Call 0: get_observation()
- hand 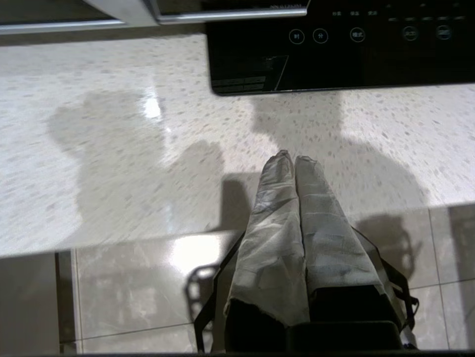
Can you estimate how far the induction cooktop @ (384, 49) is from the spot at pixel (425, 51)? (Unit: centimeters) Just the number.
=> 3.4
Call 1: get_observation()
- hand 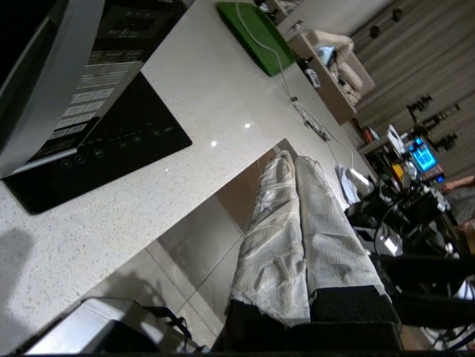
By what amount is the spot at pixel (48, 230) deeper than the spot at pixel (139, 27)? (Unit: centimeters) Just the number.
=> 11.0
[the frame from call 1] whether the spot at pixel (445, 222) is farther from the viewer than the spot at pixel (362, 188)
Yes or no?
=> No.
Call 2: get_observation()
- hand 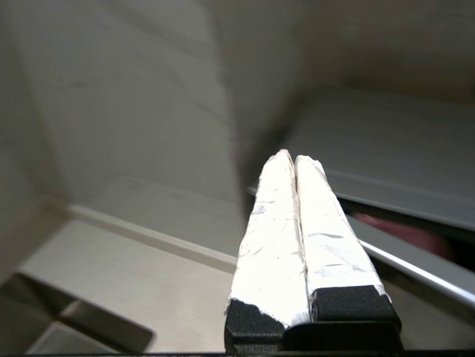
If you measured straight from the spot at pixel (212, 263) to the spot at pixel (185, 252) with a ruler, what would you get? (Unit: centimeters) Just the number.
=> 6.6
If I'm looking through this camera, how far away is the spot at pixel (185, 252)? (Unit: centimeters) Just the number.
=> 69.0
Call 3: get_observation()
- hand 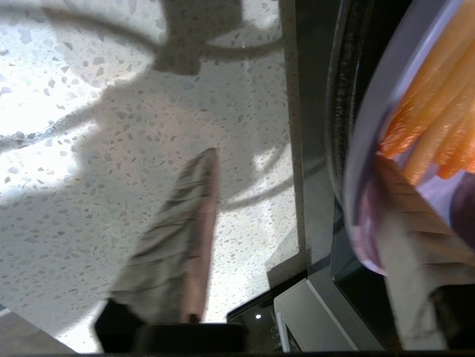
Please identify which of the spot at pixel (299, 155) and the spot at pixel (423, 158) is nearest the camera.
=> spot at pixel (423, 158)
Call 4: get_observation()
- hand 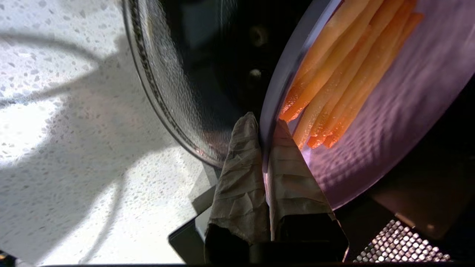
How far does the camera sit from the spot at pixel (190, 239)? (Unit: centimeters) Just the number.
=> 31.7
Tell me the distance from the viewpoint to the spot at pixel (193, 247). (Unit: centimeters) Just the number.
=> 31.6
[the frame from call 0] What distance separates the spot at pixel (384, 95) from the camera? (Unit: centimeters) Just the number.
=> 24.8
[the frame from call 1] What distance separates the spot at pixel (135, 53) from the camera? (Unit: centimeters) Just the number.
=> 28.2
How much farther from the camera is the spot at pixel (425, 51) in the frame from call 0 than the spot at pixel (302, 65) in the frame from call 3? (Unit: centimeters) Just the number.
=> 8.1
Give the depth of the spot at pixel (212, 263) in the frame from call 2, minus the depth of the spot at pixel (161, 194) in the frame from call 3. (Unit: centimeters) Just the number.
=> 48.0
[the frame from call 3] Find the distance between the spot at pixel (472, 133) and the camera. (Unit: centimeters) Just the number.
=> 13.2
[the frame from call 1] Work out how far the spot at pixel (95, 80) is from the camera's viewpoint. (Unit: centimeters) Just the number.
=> 28.1
